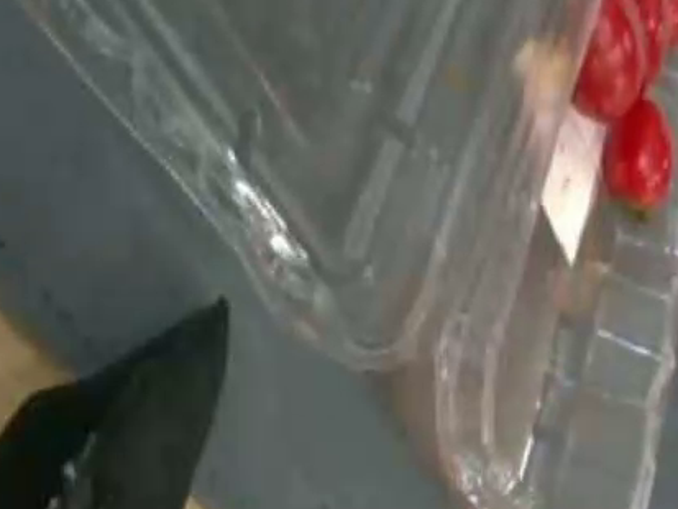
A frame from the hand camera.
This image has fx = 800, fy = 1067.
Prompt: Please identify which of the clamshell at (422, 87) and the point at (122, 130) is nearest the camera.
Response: The point at (122, 130).

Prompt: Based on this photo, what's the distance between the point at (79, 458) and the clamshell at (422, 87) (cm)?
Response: Roughly 10.0cm.

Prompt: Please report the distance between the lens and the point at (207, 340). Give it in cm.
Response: Roughly 11.8cm.

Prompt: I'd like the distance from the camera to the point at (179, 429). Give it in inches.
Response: Roughly 4.4in.

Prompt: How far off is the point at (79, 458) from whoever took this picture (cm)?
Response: Roughly 8.8cm.

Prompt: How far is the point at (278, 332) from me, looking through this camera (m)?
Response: Roughly 0.135m.

